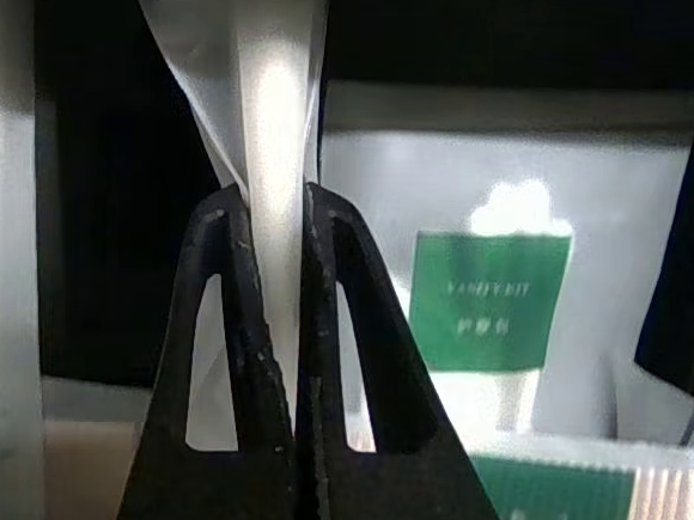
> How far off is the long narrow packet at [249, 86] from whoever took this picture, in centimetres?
11.7 cm, roughly.
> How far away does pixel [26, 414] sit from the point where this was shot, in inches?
Approximately 5.5 in.
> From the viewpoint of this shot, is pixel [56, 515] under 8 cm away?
No.
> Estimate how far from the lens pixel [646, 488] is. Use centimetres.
14.7 cm or so.
